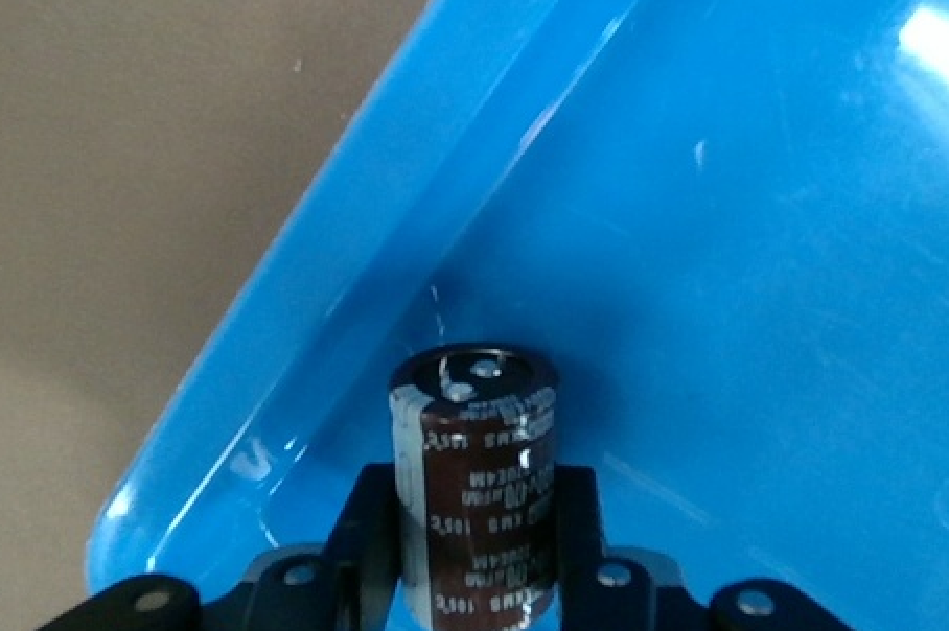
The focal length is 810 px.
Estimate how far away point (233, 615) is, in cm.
11.5
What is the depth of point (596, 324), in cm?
15.4
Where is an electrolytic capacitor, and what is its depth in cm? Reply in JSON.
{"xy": [473, 487], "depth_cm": 13.4}
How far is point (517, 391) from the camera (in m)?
0.14
